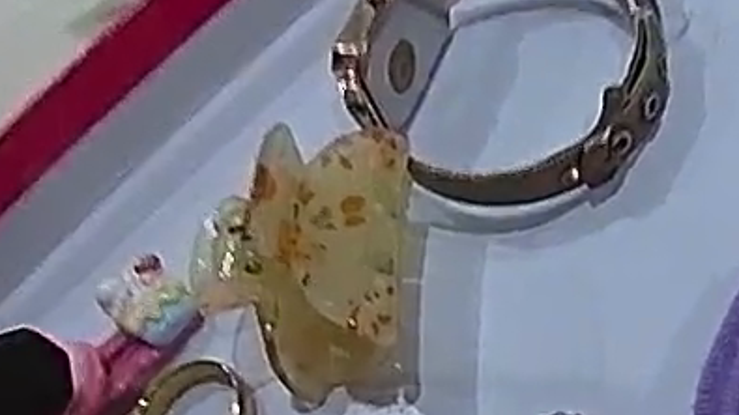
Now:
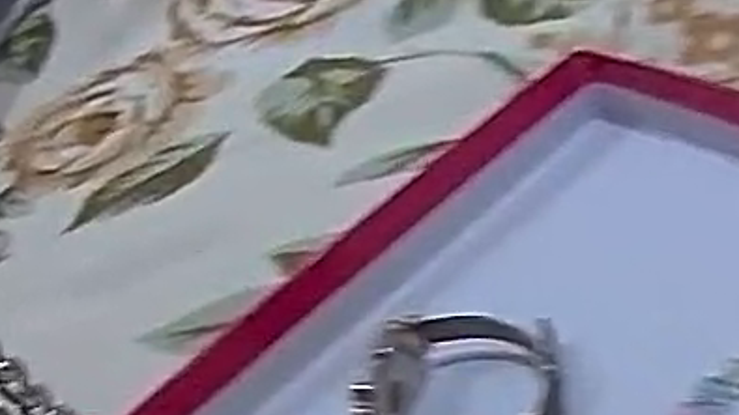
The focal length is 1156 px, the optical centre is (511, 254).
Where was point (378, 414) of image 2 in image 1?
[370, 90]
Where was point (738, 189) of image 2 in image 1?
out of view
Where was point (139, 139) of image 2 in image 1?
out of view
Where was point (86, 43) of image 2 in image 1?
out of view
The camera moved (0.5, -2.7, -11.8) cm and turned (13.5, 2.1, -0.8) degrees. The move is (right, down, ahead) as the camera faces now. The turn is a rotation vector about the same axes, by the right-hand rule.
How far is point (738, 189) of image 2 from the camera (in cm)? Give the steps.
Match in image 1: out of view, so can't triangulate
Depth ≈ 36.7 cm
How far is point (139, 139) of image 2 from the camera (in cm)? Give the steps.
Match in image 1: out of view, so can't triangulate
Depth ≈ 59.3 cm
